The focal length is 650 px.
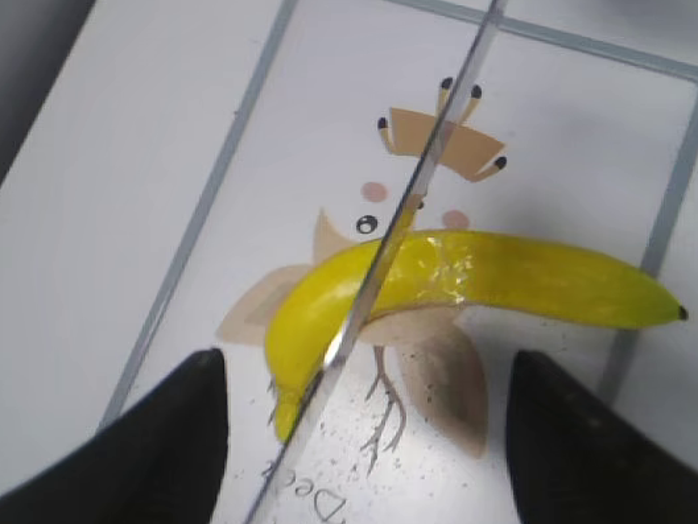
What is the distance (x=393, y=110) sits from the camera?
1.083 ft

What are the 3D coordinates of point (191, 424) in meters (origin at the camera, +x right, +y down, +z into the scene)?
(-0.024, 0.025, 0.101)

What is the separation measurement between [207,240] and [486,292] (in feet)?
0.495

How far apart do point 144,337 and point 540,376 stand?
0.276 m

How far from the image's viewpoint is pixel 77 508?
2.84 inches

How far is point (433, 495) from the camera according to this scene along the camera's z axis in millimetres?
302

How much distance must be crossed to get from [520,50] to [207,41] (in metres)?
0.173

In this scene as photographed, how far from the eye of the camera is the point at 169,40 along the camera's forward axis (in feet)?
1.210

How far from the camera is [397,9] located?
0.337m

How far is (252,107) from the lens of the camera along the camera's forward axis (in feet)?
1.142

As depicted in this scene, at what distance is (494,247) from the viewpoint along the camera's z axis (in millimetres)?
280

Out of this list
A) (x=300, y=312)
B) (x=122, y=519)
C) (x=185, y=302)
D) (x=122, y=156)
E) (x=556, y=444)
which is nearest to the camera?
(x=122, y=519)

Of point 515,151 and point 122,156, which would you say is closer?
point 515,151

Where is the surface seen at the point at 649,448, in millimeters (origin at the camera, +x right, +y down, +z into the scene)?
(39, 24, 86)

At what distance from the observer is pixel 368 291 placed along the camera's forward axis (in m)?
0.289

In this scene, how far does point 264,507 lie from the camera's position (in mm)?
319

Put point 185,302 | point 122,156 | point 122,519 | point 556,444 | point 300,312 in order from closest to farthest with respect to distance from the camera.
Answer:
point 122,519 → point 556,444 → point 300,312 → point 185,302 → point 122,156

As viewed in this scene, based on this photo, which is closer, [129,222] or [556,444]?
[556,444]

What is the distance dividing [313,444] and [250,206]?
124mm

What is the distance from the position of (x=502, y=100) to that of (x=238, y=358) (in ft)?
0.607

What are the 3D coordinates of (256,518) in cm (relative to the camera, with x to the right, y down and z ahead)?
(-4.4, 12.2, 31.9)

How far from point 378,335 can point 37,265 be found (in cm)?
19.9

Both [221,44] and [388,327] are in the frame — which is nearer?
[388,327]
